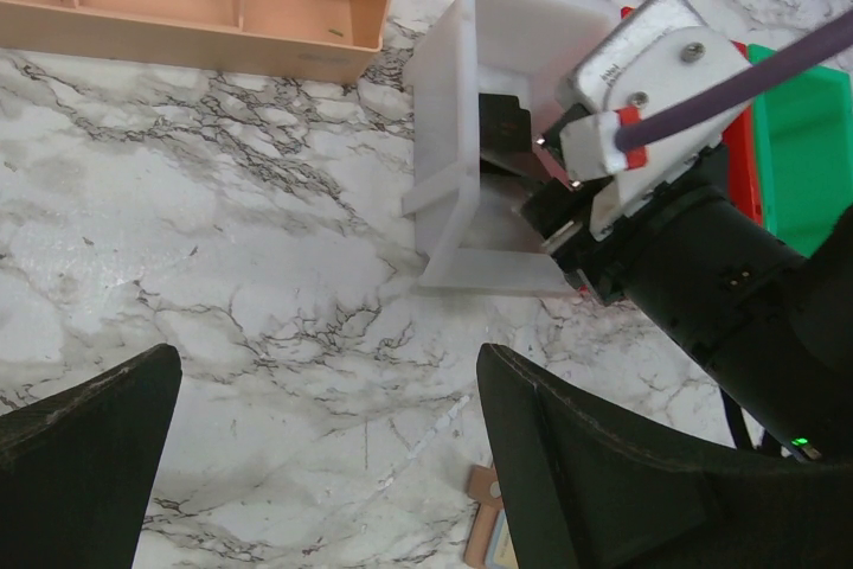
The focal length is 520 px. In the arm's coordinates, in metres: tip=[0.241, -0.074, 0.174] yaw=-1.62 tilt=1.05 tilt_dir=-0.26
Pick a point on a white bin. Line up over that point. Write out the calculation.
White bin: pixel (502, 46)
Going straight down, the gripper lands at: (246, 360)
Error right in the picture ≈ 0.166 m
Error up in the picture ≈ 0.215 m
Picture right, in the arm's axes = (cos(yaw), sin(yaw)) = (cos(-1.62), sin(-1.62)) = (-0.049, -0.999)
Picture up, in the arm's axes = (-sin(yaw), cos(yaw)) = (0.999, -0.049)
Move = error right × picture right + error up × picture up = 0.166 × (-0.049, -0.999) + 0.215 × (0.999, -0.049) = (0.207, -0.176) m
New position = tip + move = (0.241, -0.074) + (0.207, -0.176) = (0.448, -0.250) m
Distance to move = √(0.207² + (-0.176)²) = 0.272 m
Lined up already (within 0.02 m)? 0.272 ≥ 0.02, so no
